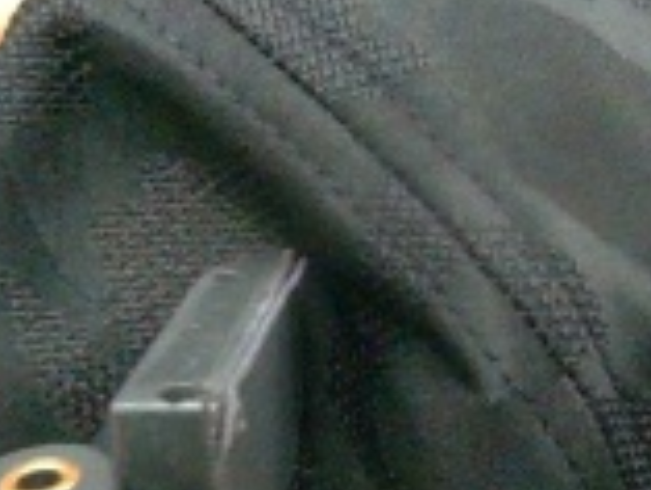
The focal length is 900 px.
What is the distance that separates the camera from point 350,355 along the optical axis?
0.096 metres

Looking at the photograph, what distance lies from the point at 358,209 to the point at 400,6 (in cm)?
3.0

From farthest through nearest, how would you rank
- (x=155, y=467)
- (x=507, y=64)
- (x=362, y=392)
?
(x=507, y=64)
(x=362, y=392)
(x=155, y=467)

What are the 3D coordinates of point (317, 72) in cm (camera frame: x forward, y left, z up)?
(11.4, 0.1, 2.1)

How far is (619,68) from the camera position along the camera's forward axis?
0.417ft

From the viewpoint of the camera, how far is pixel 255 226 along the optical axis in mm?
97

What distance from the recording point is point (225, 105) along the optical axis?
0.370 ft

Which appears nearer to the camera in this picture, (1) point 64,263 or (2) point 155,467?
(2) point 155,467

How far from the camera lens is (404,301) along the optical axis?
0.362 feet

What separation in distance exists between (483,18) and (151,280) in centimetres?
5.8

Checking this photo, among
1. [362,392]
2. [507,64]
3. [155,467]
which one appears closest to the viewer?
[155,467]

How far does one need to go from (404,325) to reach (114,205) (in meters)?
0.037

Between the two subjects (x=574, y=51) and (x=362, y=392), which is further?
(x=574, y=51)

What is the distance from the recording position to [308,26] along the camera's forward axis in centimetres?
11.7

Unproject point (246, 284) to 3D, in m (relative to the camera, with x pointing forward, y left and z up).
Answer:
(0.090, 0.008, -0.004)

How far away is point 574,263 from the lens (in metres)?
0.115

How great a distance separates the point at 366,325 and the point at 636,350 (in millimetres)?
37

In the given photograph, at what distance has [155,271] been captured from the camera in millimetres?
100

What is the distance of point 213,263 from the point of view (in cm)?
9.7

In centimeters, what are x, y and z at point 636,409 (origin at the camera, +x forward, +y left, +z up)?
(10.4, -3.7, -2.0)

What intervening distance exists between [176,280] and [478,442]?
0.137 feet

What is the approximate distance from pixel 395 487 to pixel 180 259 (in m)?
0.038
